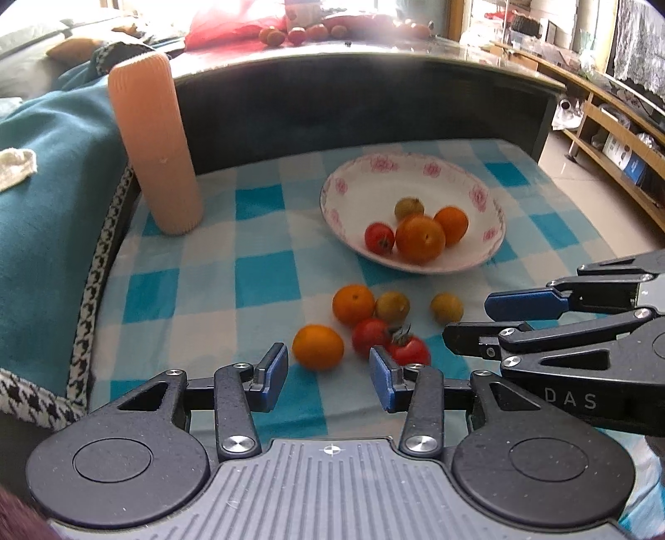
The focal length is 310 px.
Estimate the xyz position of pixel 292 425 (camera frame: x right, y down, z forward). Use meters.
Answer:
(-0.025, 0.092, 0.184)

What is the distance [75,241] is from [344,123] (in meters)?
0.32

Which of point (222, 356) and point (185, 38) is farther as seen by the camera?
point (185, 38)

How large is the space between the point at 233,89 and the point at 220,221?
0.15 meters

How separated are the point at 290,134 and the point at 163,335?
0.884ft

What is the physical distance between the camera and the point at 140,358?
20.6 cm

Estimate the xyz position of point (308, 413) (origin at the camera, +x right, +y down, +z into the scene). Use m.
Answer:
(-0.015, 0.086, 0.189)

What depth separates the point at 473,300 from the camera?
0.24 metres

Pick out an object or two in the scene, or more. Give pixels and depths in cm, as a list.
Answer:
- checked cloth [266,286]: 25.4 cm

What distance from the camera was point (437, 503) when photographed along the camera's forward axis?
40 mm

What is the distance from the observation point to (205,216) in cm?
31.2

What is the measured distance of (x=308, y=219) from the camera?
304mm

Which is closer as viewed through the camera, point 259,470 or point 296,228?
point 259,470

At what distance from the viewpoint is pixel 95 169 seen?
22.6 cm

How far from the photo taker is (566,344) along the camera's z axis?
88 mm

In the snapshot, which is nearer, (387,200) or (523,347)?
(523,347)

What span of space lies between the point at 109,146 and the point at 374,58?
0.31 meters

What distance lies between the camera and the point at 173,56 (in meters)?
0.50
